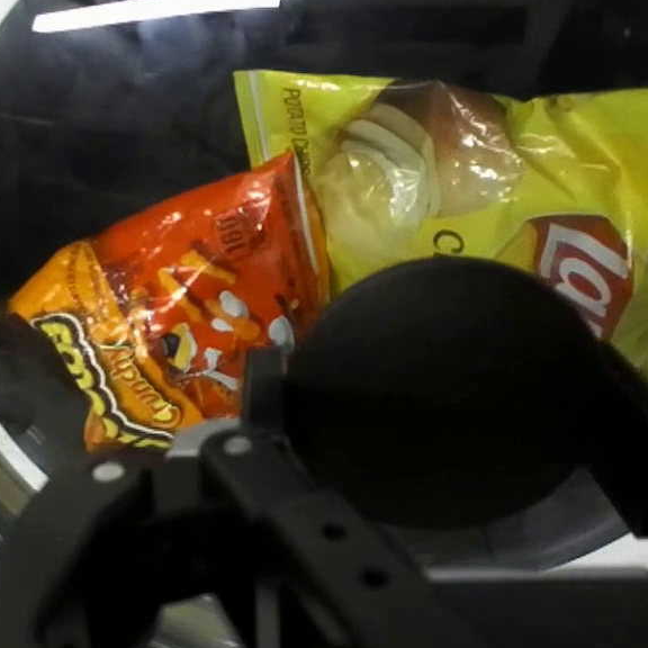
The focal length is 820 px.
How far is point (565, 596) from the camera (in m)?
0.091
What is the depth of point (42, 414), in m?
0.297
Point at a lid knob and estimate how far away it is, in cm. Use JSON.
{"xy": [440, 383], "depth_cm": 15.0}
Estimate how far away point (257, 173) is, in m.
0.268
